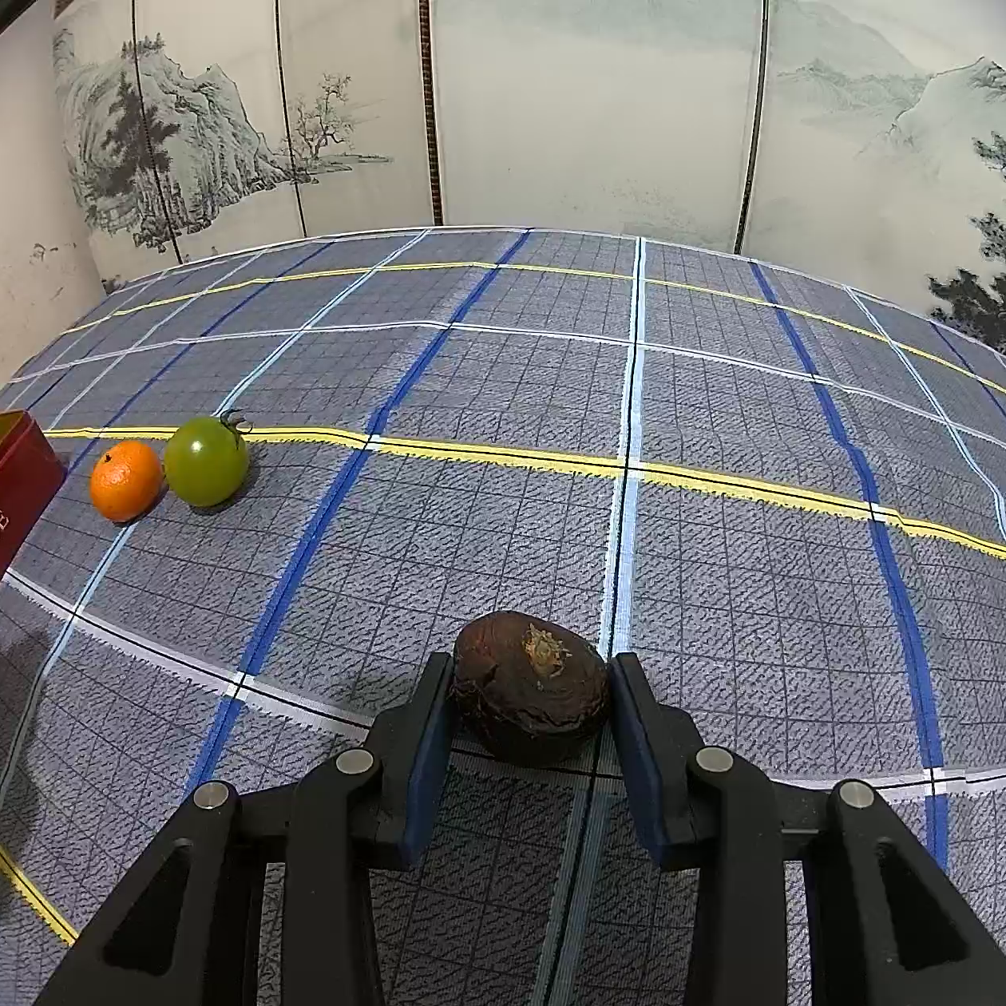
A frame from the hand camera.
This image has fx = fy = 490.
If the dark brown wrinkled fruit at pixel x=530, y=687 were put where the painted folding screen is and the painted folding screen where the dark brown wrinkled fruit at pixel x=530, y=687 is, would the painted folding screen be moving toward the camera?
Yes.
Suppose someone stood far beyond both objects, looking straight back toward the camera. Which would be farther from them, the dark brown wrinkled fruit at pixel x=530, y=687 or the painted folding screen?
The dark brown wrinkled fruit.
